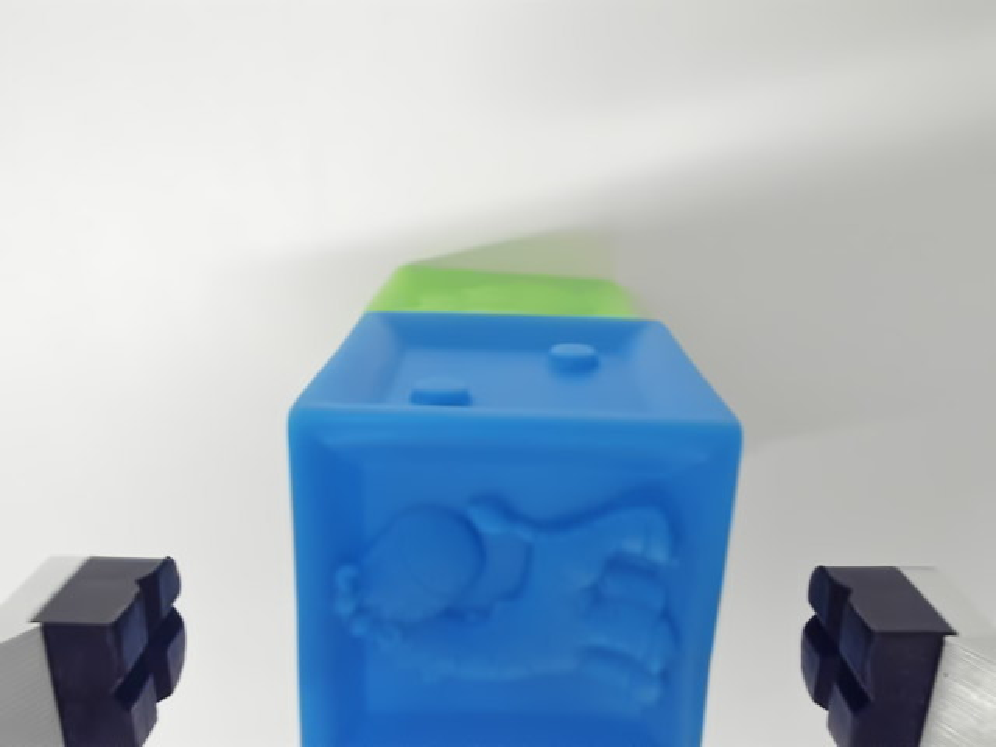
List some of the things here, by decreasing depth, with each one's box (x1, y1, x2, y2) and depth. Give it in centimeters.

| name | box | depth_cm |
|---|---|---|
| green toy block | [367, 265, 640, 317] | 17.6 |
| blue toy block | [289, 313, 741, 747] | 9.8 |

